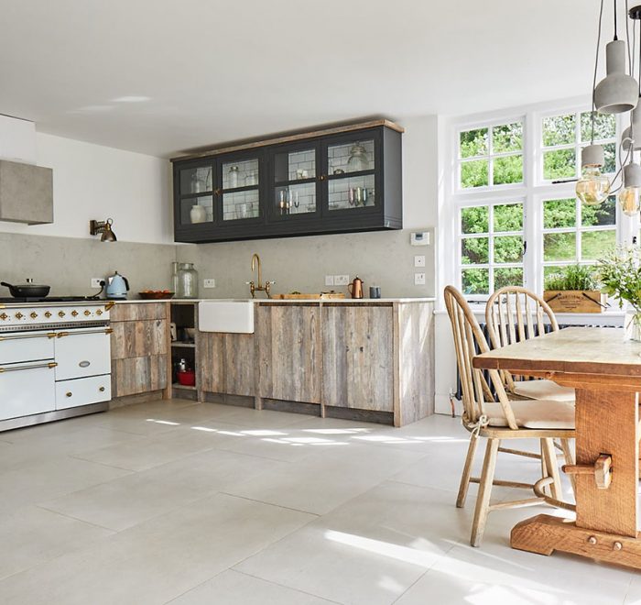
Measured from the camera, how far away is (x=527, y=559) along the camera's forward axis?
7.43 feet

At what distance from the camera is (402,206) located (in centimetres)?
520

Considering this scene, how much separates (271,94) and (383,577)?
3477mm

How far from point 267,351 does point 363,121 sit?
6.96 feet

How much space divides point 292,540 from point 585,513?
112 centimetres

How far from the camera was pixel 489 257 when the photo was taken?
5.04 m

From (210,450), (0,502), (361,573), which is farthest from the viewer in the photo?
(210,450)

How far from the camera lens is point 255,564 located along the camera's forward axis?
225 cm

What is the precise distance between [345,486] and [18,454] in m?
2.17

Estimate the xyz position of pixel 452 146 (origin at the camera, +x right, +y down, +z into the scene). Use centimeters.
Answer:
(112, -133, 518)

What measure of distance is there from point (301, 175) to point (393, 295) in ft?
4.35

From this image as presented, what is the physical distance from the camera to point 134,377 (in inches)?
216

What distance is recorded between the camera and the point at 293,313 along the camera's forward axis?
4957 millimetres

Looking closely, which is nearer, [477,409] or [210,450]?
[477,409]

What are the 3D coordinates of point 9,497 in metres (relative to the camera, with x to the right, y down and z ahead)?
(-1.55, 0.97, 3.04)

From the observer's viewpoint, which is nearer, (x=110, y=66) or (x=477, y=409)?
(x=477, y=409)

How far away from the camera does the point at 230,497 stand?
3000mm

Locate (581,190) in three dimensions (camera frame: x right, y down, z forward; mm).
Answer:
(1050, -452, 2457)

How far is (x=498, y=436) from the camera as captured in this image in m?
2.34

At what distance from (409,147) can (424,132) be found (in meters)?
0.17

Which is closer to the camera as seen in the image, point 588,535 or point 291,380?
point 588,535

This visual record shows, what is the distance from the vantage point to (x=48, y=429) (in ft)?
15.0

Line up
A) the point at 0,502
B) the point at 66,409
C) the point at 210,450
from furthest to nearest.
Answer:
1. the point at 66,409
2. the point at 210,450
3. the point at 0,502
